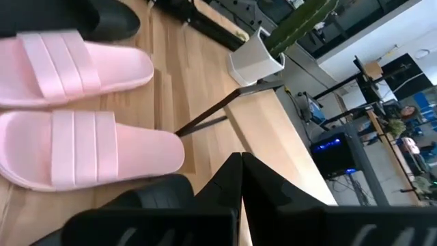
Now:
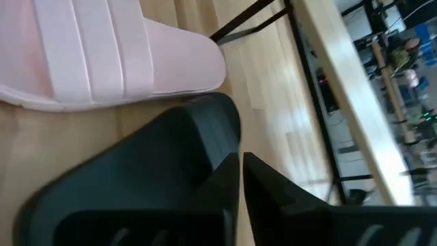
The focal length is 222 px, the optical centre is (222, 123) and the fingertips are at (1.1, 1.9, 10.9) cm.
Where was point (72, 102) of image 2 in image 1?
[62, 186]
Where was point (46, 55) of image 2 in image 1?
[51, 160]
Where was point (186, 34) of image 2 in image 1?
[154, 134]
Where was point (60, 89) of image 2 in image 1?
[55, 179]
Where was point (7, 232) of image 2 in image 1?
out of view
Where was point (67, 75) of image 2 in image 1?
[61, 171]
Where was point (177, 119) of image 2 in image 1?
[128, 201]
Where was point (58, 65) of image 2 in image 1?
[57, 166]
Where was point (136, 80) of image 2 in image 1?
[105, 171]
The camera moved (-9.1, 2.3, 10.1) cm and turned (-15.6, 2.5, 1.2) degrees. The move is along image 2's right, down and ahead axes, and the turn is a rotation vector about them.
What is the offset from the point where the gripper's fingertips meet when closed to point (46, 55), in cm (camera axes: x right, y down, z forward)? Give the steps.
Same point in image 1: (51, 160)
Lens distortion: small
Corrected for the turn = (51, 160) rotated by (15.6, -2.5, -1.2) degrees = (37, 103)
Disparity in y = 103 - 55 = 48 px
Pixels from centre = 103 - 123 = -20 px
Depth = (focal length * move down - pixels from centre * move ahead) / disparity = (222 * 2.3 - (-20) * 10.1) / 48 = (510.6 - (-202)) / 48 = 712.6 / 48 = 14.8 cm
Right of the camera ≈ -11.9 cm
Down from the camera ≈ -4.6 cm
From the fingertips = (right, down, depth) - fingertips = (-11.9, -4.6, 14.8) - (1.1, 1.9, 10.9) = (-13.0, -6.5, 3.9) cm
Between the fingers? no
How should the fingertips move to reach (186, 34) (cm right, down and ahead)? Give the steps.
Same point in image 1: (154, 134)
Lens distortion: small
Corrected for the turn = (154, 134) rotated by (15.6, -2.5, -1.2) degrees = (141, 74)
Disparity in x = 141 - 186 = -45 px
Pixels from centre = 141 - 222 = -81 px
Depth = (focal length * move right - pixels from centre * move ahead) / disparity = (222 * (-9.1) - (-81) * 10.1) / (-45) = (-2020.2 - (-818.1)) / (-45) = -1202.1 / (-45) = 26.7 cm
Right of the camera = (x - centre x) * depth / focal length = (186 - 222) * 26.7 / 222 = -4.3 cm
Down from the camera = (y - centre y) * depth / focal length = (34 - 123) * 26.7 / 222 = -10.7 cm
From the fingertips = (right, down, depth) - fingertips = (-4.3, -10.7, 26.7) - (1.1, 1.9, 10.9) = (-5.4, -12.6, 15.8) cm
Between the fingers? no
